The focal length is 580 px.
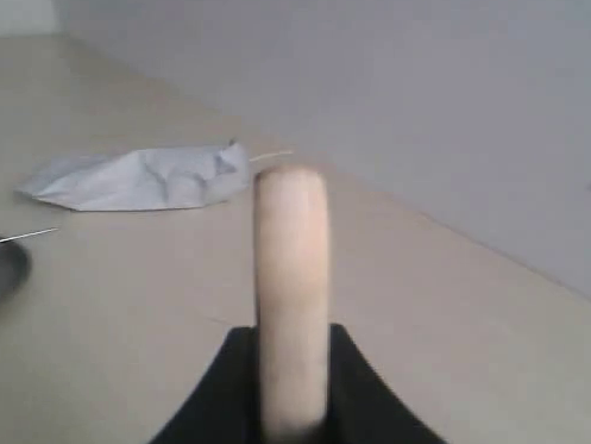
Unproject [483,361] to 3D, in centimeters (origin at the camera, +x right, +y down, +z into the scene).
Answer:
(17.4, 12.9, 55.7)

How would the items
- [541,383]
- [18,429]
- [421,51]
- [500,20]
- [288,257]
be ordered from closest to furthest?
[288,257] → [18,429] → [541,383] → [500,20] → [421,51]

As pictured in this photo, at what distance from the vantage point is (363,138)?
2.883 ft

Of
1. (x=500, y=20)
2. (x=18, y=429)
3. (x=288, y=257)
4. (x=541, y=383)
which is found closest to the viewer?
(x=288, y=257)

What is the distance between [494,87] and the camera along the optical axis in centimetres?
67.3

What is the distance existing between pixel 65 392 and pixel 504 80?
21.46 inches

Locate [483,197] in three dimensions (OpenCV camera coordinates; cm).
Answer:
(23.0, -3.1, 72.7)

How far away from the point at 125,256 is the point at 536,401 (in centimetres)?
45.5

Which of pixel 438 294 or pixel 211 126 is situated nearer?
pixel 438 294

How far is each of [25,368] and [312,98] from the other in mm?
607

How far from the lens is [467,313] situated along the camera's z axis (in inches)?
24.58

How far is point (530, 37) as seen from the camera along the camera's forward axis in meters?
0.62

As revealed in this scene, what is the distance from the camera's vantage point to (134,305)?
604mm

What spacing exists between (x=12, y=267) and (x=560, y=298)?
0.60m

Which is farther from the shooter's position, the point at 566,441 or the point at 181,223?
the point at 181,223

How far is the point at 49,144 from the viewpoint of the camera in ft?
3.30

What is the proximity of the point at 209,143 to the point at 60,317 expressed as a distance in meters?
0.54

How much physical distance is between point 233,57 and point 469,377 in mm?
784

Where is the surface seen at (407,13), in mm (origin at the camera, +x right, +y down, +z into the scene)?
(141, -263, 744)

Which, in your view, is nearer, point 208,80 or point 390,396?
point 390,396

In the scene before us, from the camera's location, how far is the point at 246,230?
759 mm

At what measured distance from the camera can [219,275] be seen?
2.171 ft

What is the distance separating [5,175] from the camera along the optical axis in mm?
882
